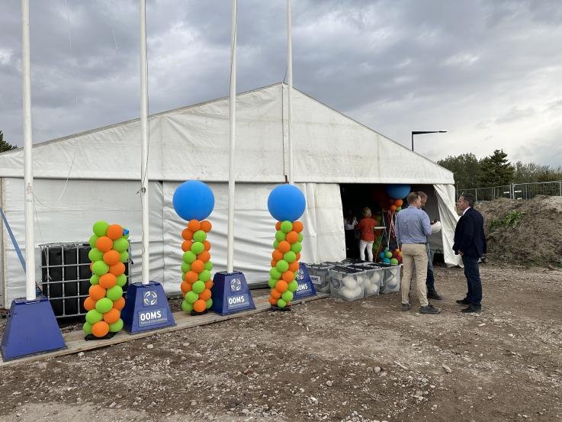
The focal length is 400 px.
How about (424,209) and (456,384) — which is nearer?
(456,384)

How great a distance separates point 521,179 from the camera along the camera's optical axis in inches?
1324

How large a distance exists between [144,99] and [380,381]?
164 inches

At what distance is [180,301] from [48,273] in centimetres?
213

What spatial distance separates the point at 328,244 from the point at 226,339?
3.89m

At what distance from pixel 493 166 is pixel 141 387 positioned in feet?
118

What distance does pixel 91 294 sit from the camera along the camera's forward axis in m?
4.48

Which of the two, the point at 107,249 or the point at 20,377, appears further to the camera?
the point at 107,249

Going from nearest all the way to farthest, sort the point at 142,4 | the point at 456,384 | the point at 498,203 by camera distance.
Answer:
the point at 456,384
the point at 142,4
the point at 498,203

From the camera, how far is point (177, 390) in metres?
3.46

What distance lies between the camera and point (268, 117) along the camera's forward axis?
7738mm

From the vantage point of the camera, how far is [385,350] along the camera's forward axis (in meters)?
4.39

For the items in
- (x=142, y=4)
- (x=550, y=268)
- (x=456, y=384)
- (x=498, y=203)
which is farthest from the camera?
(x=498, y=203)

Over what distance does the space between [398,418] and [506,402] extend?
3.19 ft

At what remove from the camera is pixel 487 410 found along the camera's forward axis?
310 cm

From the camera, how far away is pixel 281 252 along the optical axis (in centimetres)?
597

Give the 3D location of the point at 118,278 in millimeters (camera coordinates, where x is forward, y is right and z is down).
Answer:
(4742, -1903, 795)

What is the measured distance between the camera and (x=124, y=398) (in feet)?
10.9

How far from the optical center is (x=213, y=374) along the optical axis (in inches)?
150

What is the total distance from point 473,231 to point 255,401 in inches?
159

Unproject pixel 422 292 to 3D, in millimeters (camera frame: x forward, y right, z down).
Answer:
(5812, 2036, 1172)

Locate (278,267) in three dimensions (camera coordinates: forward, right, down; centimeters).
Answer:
(593, -3, 83)

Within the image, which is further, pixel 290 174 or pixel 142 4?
pixel 290 174
